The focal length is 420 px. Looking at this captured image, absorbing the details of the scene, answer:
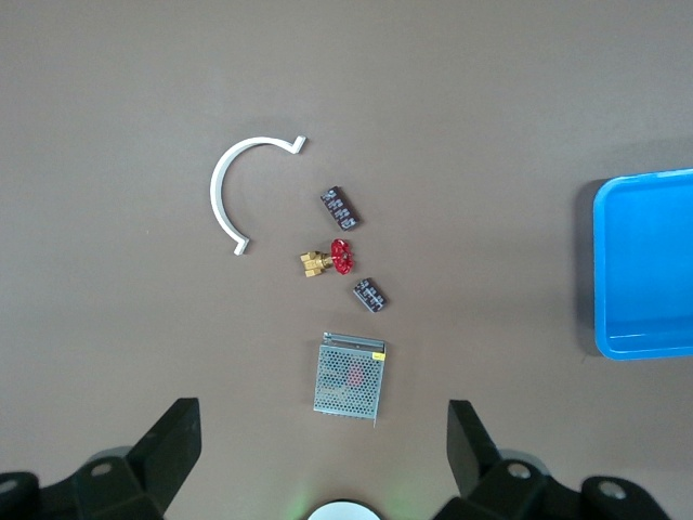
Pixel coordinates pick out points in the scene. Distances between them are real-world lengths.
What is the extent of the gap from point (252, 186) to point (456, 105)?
31.9 centimetres

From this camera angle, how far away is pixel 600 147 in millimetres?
584

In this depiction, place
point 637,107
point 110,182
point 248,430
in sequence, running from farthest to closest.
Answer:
point 248,430, point 110,182, point 637,107

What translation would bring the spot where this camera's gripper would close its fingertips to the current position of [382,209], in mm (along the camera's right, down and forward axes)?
(59, -144, 460)

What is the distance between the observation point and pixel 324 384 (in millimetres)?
647

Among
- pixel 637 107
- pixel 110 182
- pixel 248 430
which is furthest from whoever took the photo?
pixel 248 430

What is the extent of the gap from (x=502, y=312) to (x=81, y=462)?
0.773 m

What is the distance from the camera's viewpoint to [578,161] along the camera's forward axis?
0.589 m

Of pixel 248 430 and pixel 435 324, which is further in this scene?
pixel 248 430

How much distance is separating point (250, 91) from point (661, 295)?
0.670 m

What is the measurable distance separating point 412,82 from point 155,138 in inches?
15.34

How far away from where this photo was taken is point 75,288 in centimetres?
68.7

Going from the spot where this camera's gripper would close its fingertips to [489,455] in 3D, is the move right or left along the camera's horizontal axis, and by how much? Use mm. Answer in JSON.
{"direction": "right", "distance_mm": 49}

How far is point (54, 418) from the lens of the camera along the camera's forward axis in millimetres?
732

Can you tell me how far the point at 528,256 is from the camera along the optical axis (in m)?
0.619

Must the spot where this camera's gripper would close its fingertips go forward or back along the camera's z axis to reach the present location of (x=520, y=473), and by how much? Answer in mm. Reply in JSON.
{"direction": "back", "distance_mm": 62}

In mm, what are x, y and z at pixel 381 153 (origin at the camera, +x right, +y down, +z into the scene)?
(46, -162, 610)

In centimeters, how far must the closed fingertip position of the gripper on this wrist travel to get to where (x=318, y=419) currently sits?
56.5

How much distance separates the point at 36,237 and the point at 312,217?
456mm

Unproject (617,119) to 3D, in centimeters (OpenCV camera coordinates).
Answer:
(37.1, -20.1, 57.6)

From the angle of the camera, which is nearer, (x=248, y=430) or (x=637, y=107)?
(x=637, y=107)

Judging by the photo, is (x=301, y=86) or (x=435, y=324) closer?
(x=301, y=86)

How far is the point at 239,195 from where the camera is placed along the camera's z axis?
0.638 metres

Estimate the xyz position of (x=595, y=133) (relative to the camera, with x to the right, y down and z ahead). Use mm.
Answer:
(342, -183, 581)

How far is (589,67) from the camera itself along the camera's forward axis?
567 millimetres

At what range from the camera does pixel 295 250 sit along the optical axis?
0.647m

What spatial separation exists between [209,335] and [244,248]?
0.162m
